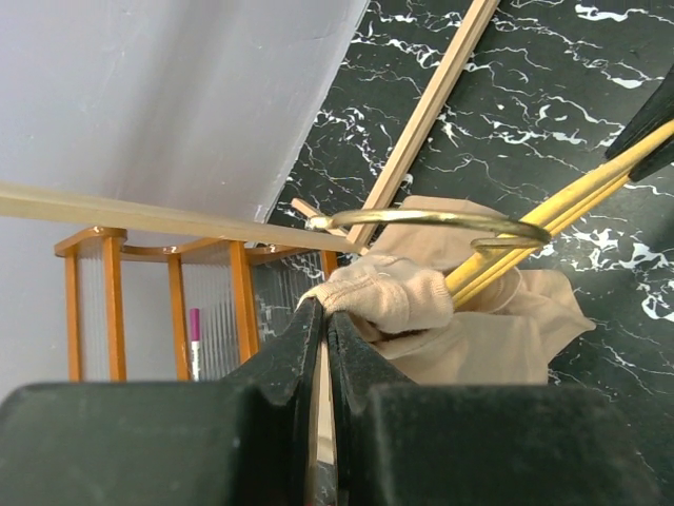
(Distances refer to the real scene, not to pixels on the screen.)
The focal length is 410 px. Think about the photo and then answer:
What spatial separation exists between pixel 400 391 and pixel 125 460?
0.070 feet

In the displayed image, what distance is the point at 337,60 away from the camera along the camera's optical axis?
62.2cm

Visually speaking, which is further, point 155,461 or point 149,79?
point 149,79

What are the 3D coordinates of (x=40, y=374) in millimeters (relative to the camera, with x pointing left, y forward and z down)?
(410, 579, 168)

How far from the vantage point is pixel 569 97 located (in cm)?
44.4

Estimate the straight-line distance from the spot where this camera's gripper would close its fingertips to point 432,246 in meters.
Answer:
0.368

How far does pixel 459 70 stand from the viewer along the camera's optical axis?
0.506 metres

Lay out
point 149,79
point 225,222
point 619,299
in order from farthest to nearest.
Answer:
point 149,79 > point 619,299 > point 225,222

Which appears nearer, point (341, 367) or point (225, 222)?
point (341, 367)

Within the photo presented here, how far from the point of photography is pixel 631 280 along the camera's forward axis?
1.325 feet

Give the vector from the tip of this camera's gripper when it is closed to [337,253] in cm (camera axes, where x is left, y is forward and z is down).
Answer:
(-1.4, 45.7, -2.2)

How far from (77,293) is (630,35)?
0.645 m

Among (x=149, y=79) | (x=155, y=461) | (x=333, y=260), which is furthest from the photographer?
(x=333, y=260)

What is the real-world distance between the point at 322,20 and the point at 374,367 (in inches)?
24.28

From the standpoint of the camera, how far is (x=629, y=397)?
0.400 m

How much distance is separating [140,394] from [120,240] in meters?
0.441

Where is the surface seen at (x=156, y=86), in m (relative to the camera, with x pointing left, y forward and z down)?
(0.206, 0.489, -0.202)

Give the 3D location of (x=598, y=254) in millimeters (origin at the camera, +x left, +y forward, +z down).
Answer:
(-277, 421, -1)

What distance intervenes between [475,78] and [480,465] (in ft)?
1.818

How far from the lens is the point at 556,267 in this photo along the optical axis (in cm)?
44.3

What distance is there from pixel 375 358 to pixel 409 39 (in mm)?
575

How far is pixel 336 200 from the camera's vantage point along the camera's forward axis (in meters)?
0.614

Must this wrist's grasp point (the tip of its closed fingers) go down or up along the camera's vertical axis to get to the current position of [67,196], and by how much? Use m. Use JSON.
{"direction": "up", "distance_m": 0.058}

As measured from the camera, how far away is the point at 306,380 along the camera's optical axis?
0.079 meters

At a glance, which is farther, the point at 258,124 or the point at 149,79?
the point at 258,124

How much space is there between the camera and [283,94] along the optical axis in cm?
60.6

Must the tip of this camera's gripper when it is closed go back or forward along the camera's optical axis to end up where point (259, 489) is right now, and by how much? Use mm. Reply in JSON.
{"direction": "back", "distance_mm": 104}
